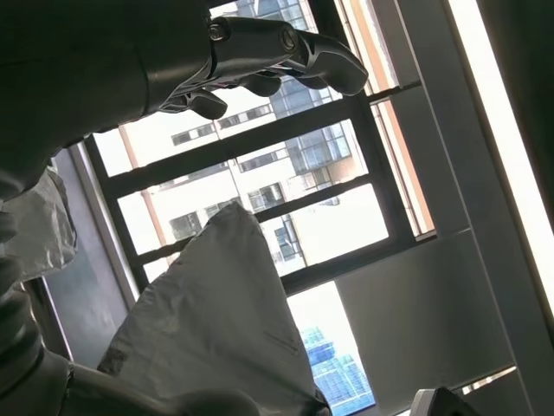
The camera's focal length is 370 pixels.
* **range to point (477, 380) (metres):** 2.68
* **point (179, 182) camera distance (metres):** 2.86
* **distance from camera to point (358, 295) (metres):** 2.70
* **range point (368, 305) to point (434, 326) (metres):** 0.50
* **point (368, 305) camera range (metres):** 2.69
* **depth to point (167, 173) (metres):** 2.86
* **estimated depth of point (434, 326) (metres):** 2.68
